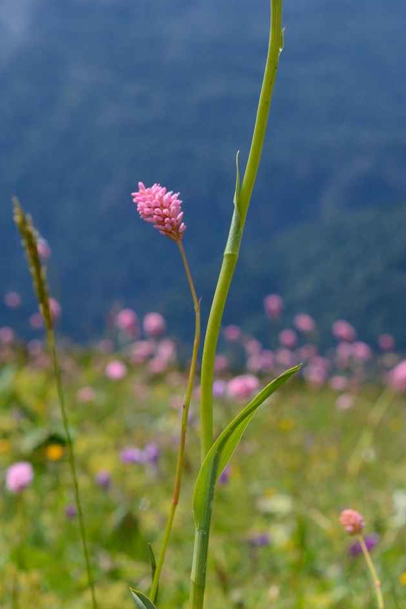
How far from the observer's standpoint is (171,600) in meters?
2.31

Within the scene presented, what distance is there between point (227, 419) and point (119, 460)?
0.84 metres

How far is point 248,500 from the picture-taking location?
3485mm

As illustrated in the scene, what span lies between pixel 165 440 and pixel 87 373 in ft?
8.11

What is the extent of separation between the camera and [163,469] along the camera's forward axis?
12.2ft

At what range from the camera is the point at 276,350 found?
5408 mm

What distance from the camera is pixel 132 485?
126 inches

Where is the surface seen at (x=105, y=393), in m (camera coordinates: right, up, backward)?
(-0.93, -0.85, -6.08)

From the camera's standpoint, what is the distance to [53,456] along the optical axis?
2.69 meters

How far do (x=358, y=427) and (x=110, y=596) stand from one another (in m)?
4.44

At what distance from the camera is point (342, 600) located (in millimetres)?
2299

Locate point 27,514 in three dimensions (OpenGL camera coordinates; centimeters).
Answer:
(-75, -90, -274)

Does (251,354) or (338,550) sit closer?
(338,550)

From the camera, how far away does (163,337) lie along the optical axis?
5198 millimetres

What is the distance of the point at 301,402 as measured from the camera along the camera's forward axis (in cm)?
715

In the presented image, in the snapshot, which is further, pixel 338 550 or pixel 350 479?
pixel 350 479

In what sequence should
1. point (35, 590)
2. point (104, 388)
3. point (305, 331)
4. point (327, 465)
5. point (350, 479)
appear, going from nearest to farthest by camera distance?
point (35, 590) < point (350, 479) < point (327, 465) < point (305, 331) < point (104, 388)

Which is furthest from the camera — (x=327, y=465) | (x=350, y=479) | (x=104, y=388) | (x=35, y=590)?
(x=104, y=388)

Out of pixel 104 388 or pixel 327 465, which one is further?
pixel 104 388

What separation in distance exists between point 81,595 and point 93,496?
980 mm

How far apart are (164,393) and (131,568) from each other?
12.6ft

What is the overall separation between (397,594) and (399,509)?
72cm

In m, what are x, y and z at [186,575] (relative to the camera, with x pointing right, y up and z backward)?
(-0.06, -1.01, -2.37)
